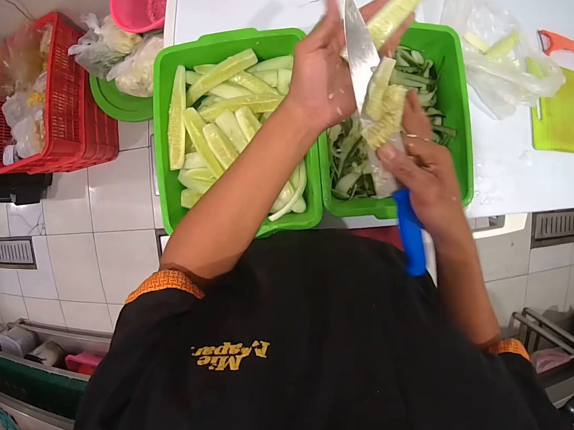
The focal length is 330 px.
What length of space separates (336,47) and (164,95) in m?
0.29

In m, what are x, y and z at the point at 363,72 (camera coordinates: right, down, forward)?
(0.064, -0.125, 0.260)

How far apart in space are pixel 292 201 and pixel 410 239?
19.4 cm

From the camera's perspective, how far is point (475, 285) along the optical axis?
327 millimetres

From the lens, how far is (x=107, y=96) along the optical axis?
94.3 centimetres

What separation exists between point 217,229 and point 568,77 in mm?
829

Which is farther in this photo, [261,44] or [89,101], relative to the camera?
[89,101]

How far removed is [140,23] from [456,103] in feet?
2.93

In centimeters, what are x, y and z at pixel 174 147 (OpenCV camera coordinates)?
(-17.0, -10.1, 46.2)

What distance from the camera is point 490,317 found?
33.7cm

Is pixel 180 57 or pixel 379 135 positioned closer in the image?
pixel 379 135

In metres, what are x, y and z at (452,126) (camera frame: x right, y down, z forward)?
(0.264, -0.145, 0.462)

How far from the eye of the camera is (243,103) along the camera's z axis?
45.5 centimetres

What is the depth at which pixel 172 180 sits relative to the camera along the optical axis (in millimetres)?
488

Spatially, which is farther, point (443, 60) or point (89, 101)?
point (89, 101)

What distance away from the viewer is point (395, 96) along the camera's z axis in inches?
10.30

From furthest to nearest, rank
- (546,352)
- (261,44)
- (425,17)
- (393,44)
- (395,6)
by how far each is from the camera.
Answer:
(546,352), (425,17), (261,44), (393,44), (395,6)

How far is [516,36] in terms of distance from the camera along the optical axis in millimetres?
486

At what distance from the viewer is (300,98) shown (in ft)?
0.99

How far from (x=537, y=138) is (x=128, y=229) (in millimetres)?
1673

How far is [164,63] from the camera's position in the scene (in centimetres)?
43.5

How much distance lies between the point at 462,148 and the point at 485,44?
26.9 cm

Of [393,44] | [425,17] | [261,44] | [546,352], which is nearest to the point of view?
[393,44]
